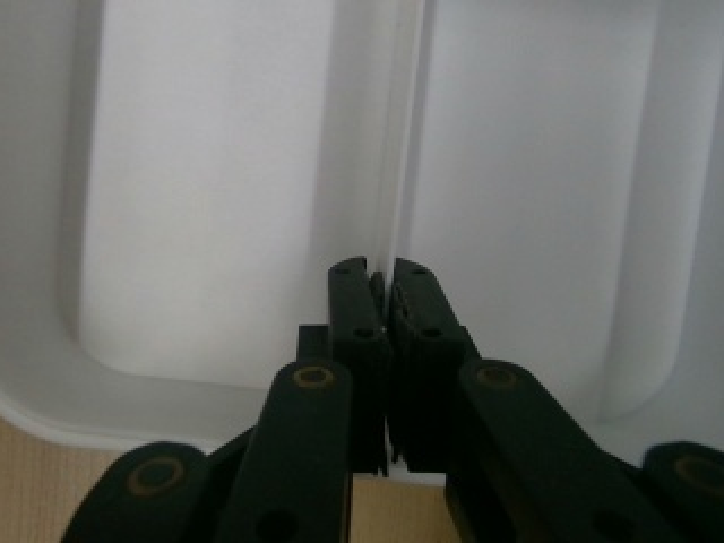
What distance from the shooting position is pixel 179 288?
0.546ft

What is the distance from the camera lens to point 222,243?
0.168m

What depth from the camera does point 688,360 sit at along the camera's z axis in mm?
186

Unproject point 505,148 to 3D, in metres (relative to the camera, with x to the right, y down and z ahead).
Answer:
(0.050, -0.044, 0.178)

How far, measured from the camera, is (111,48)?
0.526 ft

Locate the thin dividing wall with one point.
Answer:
[403, 136]

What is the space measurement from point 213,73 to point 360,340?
12.7 cm

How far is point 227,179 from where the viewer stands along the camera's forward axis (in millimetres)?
167

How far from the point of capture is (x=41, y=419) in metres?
0.111

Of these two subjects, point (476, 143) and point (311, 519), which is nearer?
point (311, 519)

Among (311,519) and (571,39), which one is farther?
(571,39)

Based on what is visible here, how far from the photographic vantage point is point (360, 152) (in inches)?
6.76

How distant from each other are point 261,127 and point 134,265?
65mm

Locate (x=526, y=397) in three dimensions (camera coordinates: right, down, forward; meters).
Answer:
(0.023, 0.017, 0.070)

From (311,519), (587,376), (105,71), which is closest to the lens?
(311,519)

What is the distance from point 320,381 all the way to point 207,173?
0.117 meters

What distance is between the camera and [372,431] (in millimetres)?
81
